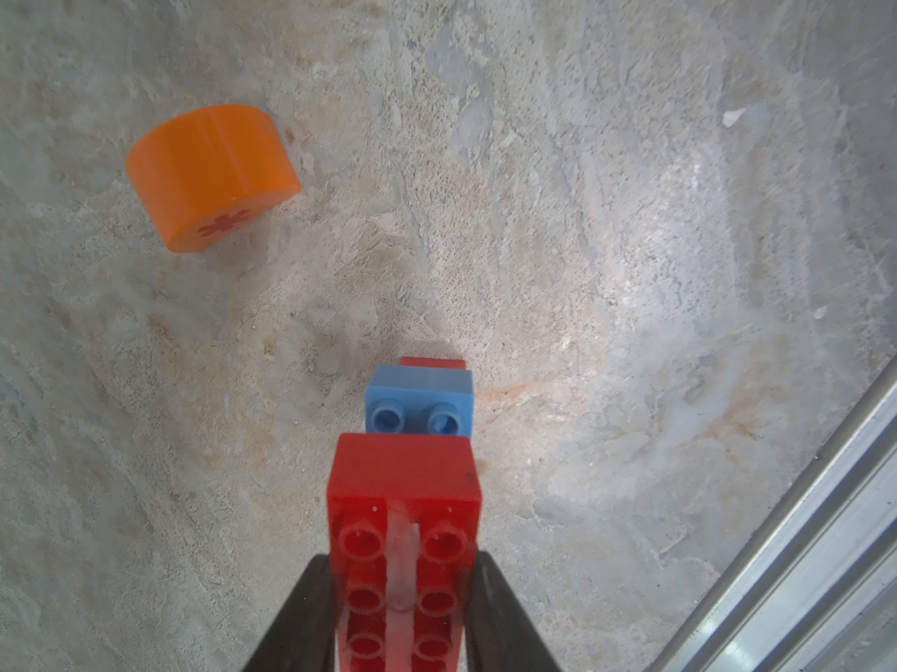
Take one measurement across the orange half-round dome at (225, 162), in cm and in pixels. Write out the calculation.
Actual span: about 5.7 cm
Endpoints: (145, 208), (277, 133)
Span in pixels = sqrt((277 - 145)^2 + (208 - 133)^2) = 152 px
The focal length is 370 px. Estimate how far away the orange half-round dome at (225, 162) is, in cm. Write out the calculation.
Depth = focal length * actual span / span in pixels = 370 * 5.7 / 152 = 13.9 cm
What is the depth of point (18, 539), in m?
0.259
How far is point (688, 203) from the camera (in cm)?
14.5
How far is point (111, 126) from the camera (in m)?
0.165
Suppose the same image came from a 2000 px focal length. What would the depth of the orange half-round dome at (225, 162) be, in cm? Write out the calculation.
Depth = focal length * actual span / span in pixels = 2000 * 5.7 / 152 = 75.0 cm
